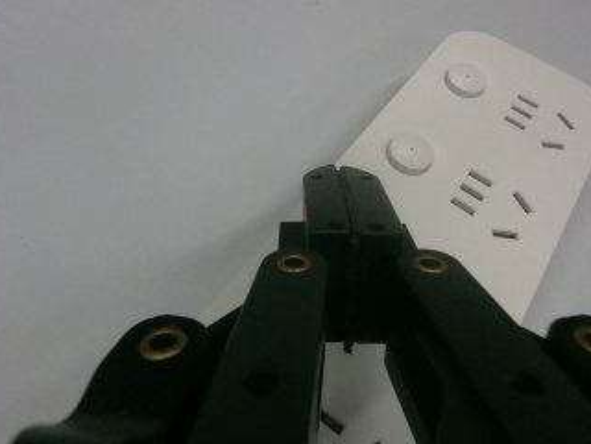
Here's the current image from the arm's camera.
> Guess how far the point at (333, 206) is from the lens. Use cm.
The camera is 9.1 centimetres from the point at (333, 206).
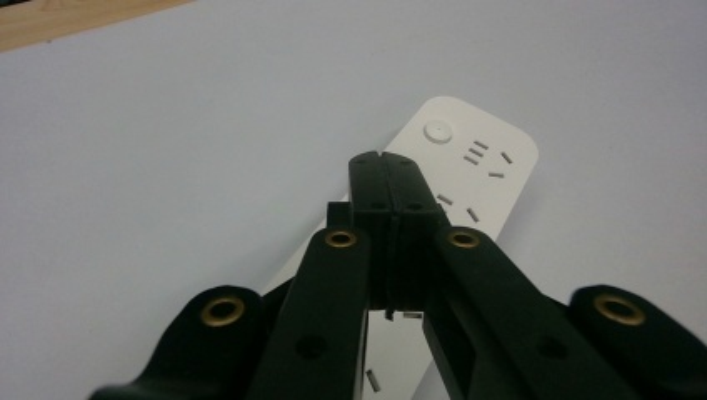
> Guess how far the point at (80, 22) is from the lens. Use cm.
The camera is 29.7 centimetres from the point at (80, 22).
